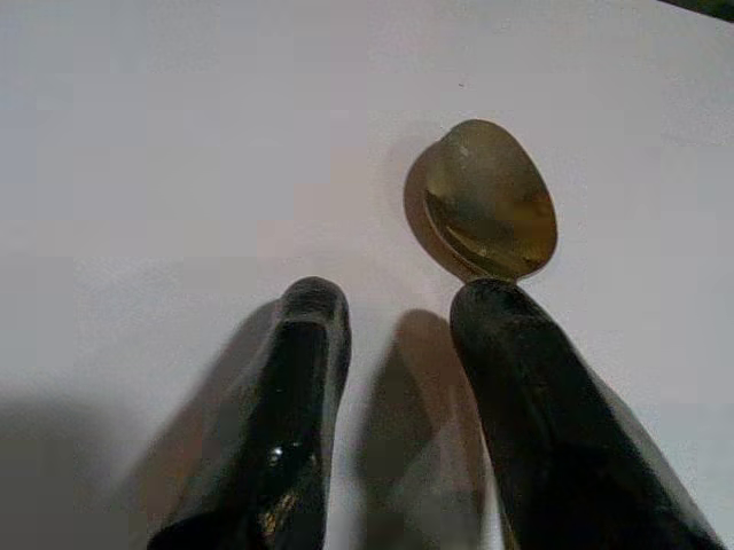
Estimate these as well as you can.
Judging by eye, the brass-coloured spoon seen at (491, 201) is 14.0 cm from the camera.
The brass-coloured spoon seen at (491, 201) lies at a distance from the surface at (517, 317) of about 6.9 cm.
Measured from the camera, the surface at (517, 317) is 7.9 cm away.
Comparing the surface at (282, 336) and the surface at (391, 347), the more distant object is the surface at (391, 347).
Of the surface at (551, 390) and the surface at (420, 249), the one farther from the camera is the surface at (420, 249).
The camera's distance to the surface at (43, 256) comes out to 10.3 cm.
